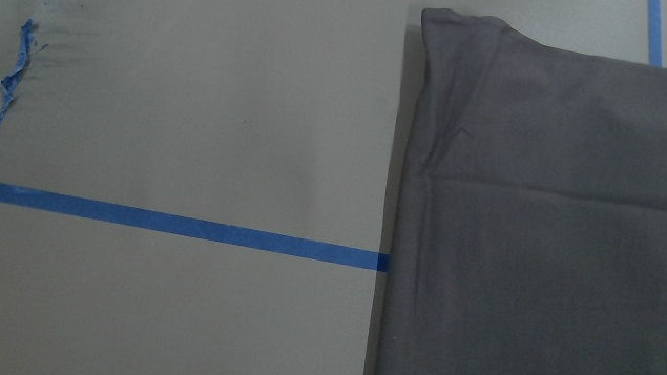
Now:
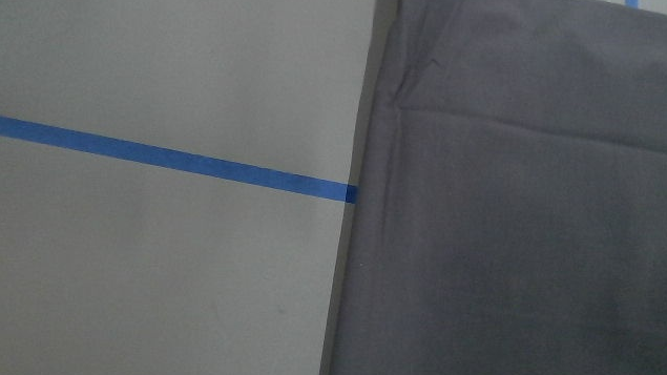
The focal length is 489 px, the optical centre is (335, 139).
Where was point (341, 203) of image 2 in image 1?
[373, 271]
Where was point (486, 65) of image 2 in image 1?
[513, 129]
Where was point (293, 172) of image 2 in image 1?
[325, 242]
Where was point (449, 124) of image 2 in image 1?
[477, 190]
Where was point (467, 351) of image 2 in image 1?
out of view
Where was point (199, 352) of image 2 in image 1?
out of view
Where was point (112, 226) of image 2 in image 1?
[150, 299]
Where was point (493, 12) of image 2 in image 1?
[518, 75]
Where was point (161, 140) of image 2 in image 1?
[196, 211]
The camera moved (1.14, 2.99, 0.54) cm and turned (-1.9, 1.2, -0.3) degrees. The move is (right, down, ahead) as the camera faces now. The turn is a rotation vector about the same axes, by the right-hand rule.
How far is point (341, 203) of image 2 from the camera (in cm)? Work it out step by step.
In image 1: (373, 271)
Lens distortion: small
Corrected for the turn = (373, 271) rotated by (1.9, -1.2, 0.3) degrees = (362, 254)
Parallax in y = 254 - 203 = 51 px
Pixels from centre = 254 - 139 = 115 px
Depth = (focal length * move down - pixels from centre * move ahead) / parallax = (489 * 2.99 - 115 * 0.54) / 51 = (1462.11 - 62.1) / 51 = 1400.01 / 51 = 27.5 cm
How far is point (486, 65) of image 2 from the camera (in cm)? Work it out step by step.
In image 1: (513, 129)
Lens distortion: small
Corrected for the turn = (513, 129) rotated by (1.9, -1.2, 0.3) degrees = (502, 114)
Parallax in y = 114 - 65 = 49 px
Pixels from centre = 114 - 139 = -25 px
Depth = (focal length * move down - pixels from centre * move ahead) / parallax = (489 * 2.99 - (-25) * 0.54) / 49 = (1462.11 - (-13.5)) / 49 = 1475.61 / 49 = 30.1 cm
